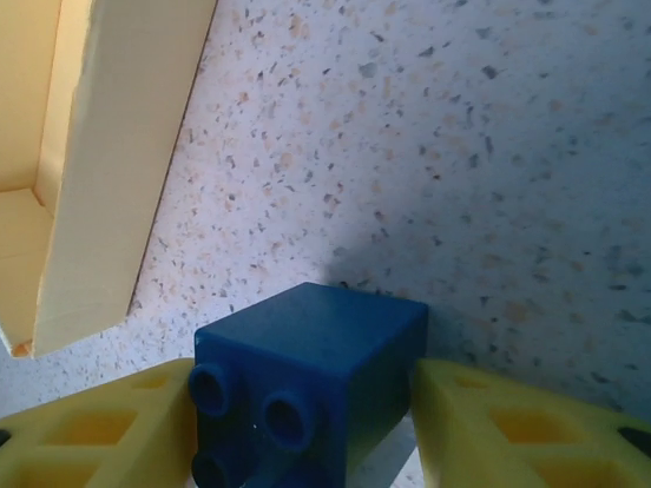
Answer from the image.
> I need the box @ x=63, y=51 at the small blue brick @ x=298, y=388. Do I move it left or right in the picture? Answer in JSON.
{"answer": "right"}
> The box @ x=63, y=51 is fixed in place. Closer to the camera or farther from it: which way does the small blue brick @ x=298, y=388 have to go to reach it? Answer in JSON.
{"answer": "farther"}
> From what you can see on screen, is the box @ x=63, y=51 up or down from the small blue brick @ x=298, y=388? Answer in JSON.
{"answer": "up"}
